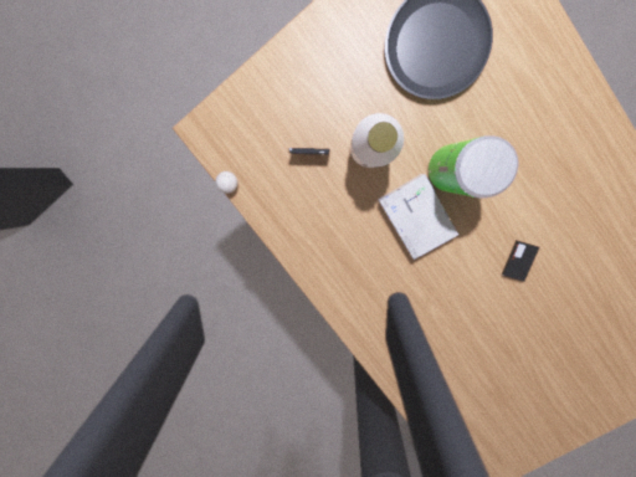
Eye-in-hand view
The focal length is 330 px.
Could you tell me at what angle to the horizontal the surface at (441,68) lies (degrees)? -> 0
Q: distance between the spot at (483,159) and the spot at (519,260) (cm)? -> 21.3
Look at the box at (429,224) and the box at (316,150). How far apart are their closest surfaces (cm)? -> 9.6
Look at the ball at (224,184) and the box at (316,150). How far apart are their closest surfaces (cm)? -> 8.8
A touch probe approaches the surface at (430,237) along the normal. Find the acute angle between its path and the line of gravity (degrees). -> 0
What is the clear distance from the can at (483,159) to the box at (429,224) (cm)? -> 0.7
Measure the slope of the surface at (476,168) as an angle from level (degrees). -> 0
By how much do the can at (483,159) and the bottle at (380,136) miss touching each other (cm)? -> 5.7
